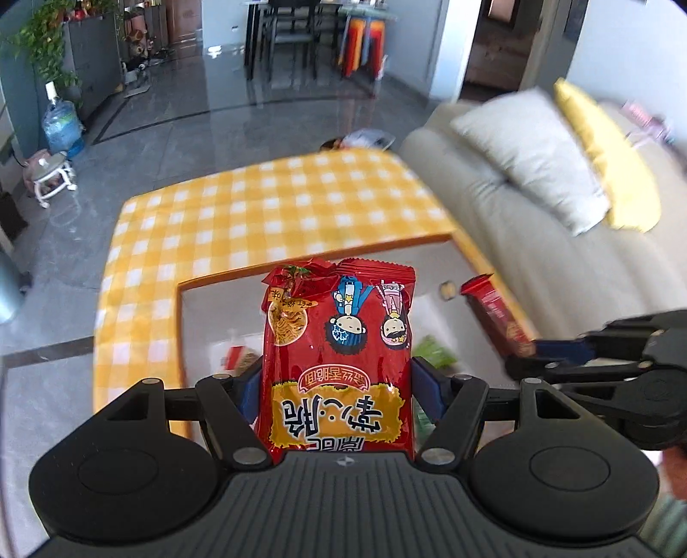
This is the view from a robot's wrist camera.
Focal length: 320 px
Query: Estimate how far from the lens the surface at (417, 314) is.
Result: It's about 40.5 centimetres away.
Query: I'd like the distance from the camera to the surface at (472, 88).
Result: 256.3 centimetres from the camera.
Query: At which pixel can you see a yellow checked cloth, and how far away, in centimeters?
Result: (266, 201), 52.3 centimetres
